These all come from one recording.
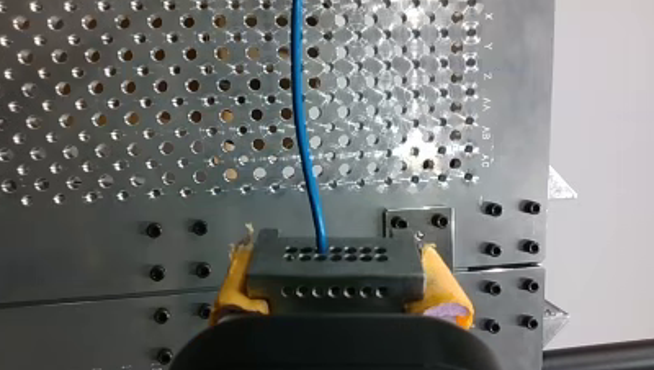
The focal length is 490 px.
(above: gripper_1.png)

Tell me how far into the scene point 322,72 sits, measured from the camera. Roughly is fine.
Around 33cm.

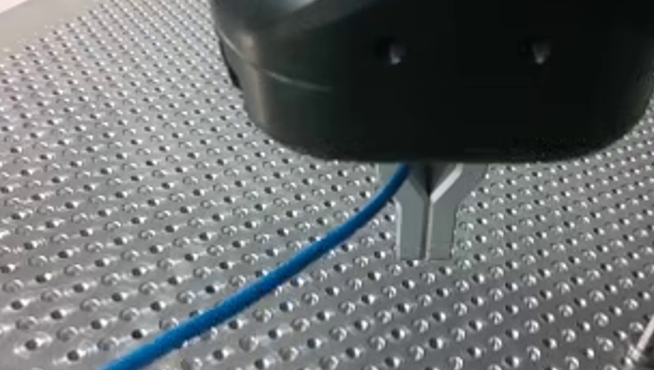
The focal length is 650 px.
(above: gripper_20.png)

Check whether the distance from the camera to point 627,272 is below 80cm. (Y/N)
Y

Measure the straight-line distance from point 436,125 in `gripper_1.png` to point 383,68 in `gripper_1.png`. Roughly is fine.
Best guess: 5cm.

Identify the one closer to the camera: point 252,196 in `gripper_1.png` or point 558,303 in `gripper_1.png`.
Point 252,196 in `gripper_1.png` is nearer.

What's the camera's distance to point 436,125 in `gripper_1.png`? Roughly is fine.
Looks like 35cm.

